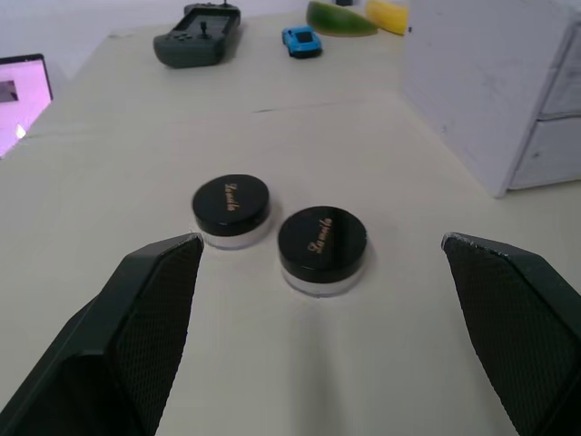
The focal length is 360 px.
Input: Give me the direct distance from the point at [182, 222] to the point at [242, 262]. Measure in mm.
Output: 68 millimetres
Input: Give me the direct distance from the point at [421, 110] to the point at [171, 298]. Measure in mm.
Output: 342 millimetres
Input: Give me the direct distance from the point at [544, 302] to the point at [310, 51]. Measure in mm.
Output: 509 millimetres
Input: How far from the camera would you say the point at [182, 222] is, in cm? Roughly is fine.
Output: 27 centimetres.
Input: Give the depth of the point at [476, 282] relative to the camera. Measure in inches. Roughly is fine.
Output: The point at [476, 282] sits about 3 inches away.
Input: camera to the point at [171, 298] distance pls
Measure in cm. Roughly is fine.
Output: Somewhere near 8 centimetres.
